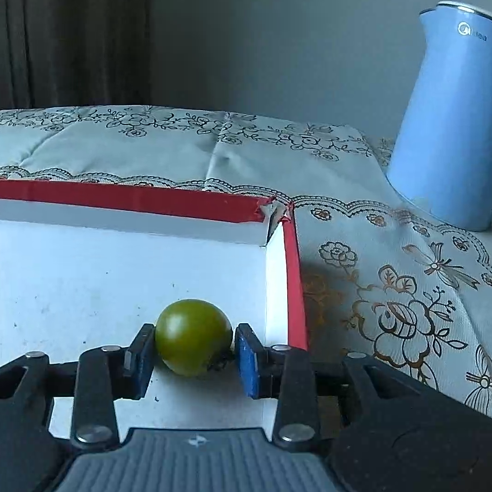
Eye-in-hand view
Taking image rows numbered from the bottom, is the row of the light blue electric kettle minus the row of the green fruit at pixel (192,330) positive or negative?
1: positive
2: negative

1

If they were matching objects, which would take up more pixels in this wrist-camera shot, the light blue electric kettle or the green fruit at pixel (192,330)?
1: the light blue electric kettle
2: the green fruit

2

To slide the light blue electric kettle to the horizontal centre of the photo, which way should it move, right or left?
1: right
2: left

2

If the light blue electric kettle slid steadily leftward across the picture while the green fruit at pixel (192,330) stayed put, would their side-to-side gap shrink at first?
1: no
2: yes

2

Someone says the light blue electric kettle is nearer to the camera than the green fruit at pixel (192,330). Are they right?
1: yes
2: no

2

